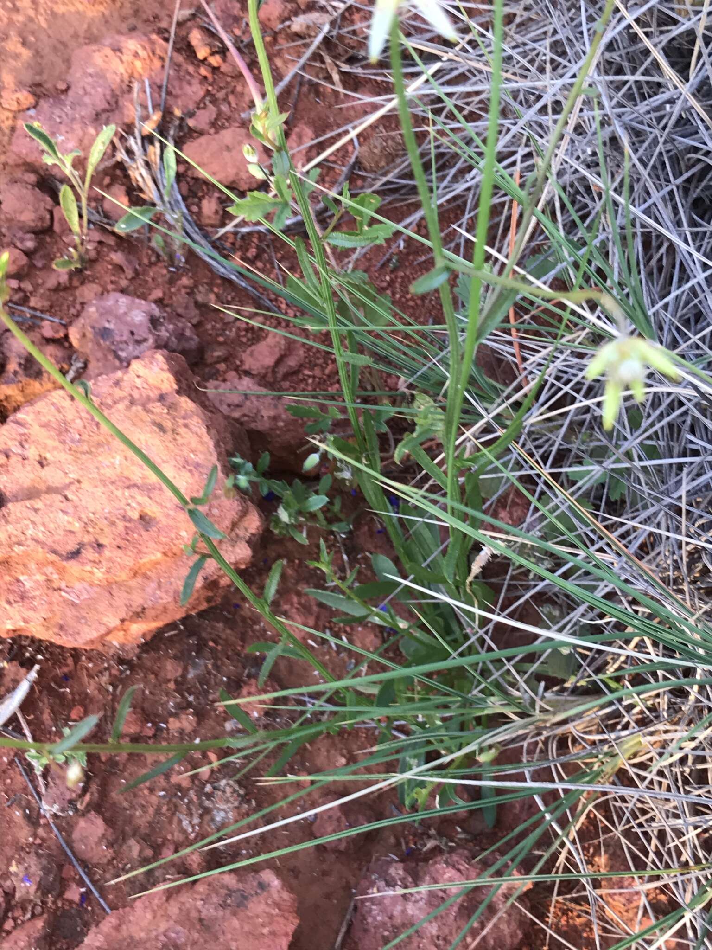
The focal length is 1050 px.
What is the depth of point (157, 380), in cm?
43.6
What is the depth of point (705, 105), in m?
0.464
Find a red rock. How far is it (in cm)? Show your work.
Pixel: (104, 94)
Edge pixels: (11, 145), (179, 54)
Apparent size = √((179 − 11)² + (145 − 54)²) = 191 px
Real size ≈ 9.1 cm
Depth = focal length × real size / apparent size = 1050 × 9.1 / 191 = 50.0 cm
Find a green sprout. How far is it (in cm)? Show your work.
Pixel: (78, 188)
Edge pixels: (70, 152), (78, 268)
Apparent size = √((78 − 70)² + (268 − 152)²) = 116 px
Real size ≈ 5.3 cm
Depth = focal length × real size / apparent size = 1050 × 5.3 / 116 = 48.0 cm
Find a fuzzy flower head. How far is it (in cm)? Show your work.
Pixel: (627, 370)
Edge pixels: (603, 395), (655, 343)
Apparent size = √((655 − 603)² + (395 − 343)²) = 74 px
Real size ≈ 1.8 cm
Depth = focal length × real size / apparent size = 1050 × 1.8 / 74 = 25.5 cm
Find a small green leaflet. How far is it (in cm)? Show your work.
Pixel: (99, 150)
Edge pixels: (85, 182), (112, 125)
Apparent size = √((112 − 85)² + (182 − 125)²) = 63 px
Real size ≈ 2.9 cm
Depth = focal length × real size / apparent size = 1050 × 2.9 / 63 = 48.3 cm
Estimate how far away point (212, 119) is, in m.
0.510
